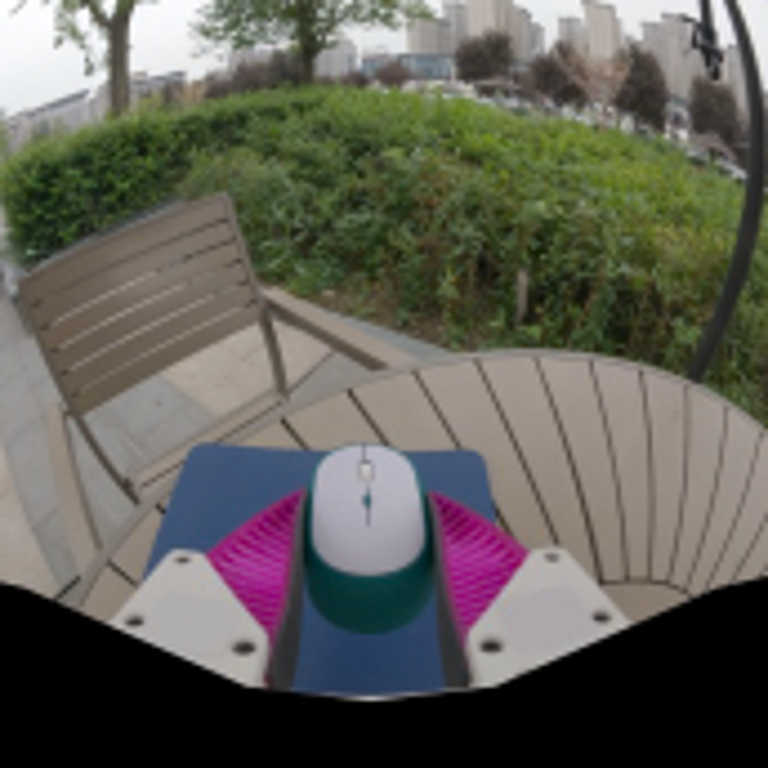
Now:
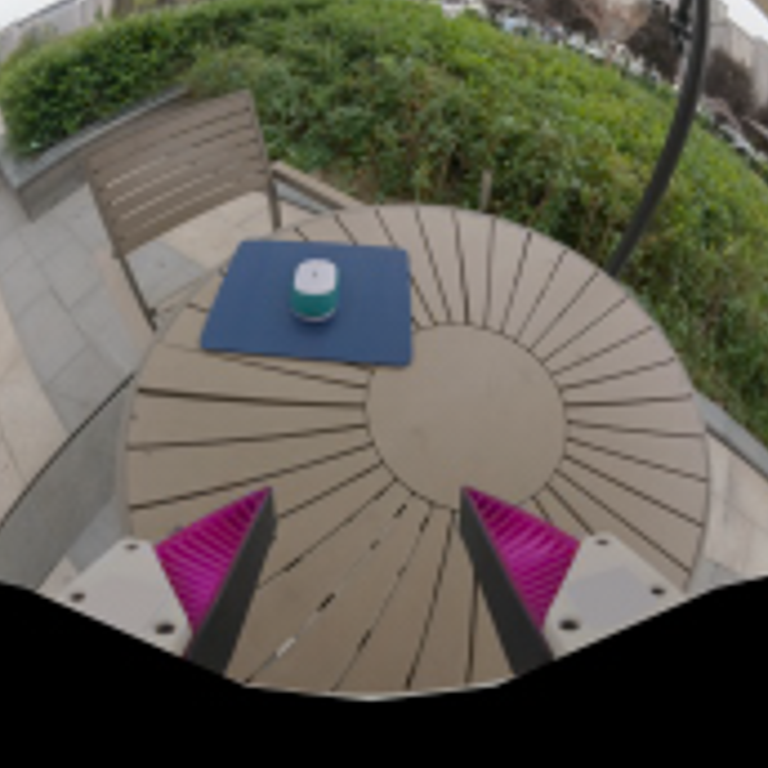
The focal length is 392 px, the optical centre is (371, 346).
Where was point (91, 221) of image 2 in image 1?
hidden
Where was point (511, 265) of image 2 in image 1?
[635, 436]
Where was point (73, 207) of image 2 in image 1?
hidden
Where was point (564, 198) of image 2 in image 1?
[613, 289]
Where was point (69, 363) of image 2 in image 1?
[59, 508]
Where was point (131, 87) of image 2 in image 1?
[129, 196]
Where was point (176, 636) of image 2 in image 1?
on the gripper
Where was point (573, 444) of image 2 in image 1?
hidden
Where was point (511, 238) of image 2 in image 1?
[622, 386]
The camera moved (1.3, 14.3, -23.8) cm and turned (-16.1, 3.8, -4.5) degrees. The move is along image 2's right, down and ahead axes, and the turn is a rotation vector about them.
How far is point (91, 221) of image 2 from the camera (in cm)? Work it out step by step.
Match in image 1: hidden, so can't triangulate
Depth: about 176.1 cm
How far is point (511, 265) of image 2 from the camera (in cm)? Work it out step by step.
Match in image 1: (635, 436)
Lens distortion: too large to triangulate
Depth: about 58.1 cm
